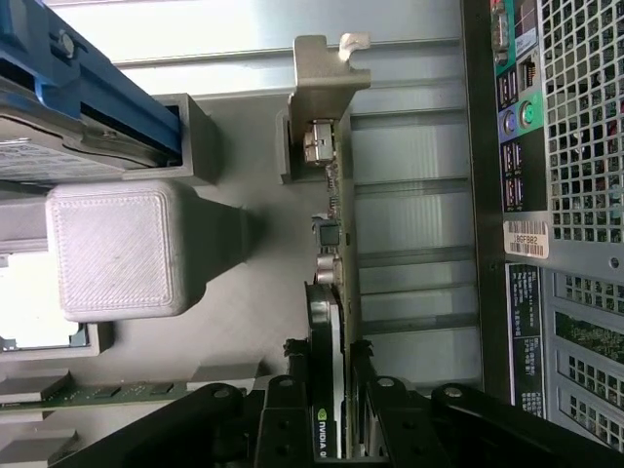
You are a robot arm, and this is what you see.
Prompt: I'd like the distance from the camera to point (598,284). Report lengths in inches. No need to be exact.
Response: Around 7 in.

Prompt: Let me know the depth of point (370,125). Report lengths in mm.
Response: Point (370,125) sits about 219 mm away.

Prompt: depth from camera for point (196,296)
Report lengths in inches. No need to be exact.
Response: I'd say 3 in.

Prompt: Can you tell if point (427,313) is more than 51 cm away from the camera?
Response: no

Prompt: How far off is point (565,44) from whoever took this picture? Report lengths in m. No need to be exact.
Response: It's about 0.15 m away.

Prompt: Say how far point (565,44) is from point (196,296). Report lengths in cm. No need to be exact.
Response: I'd say 17 cm.

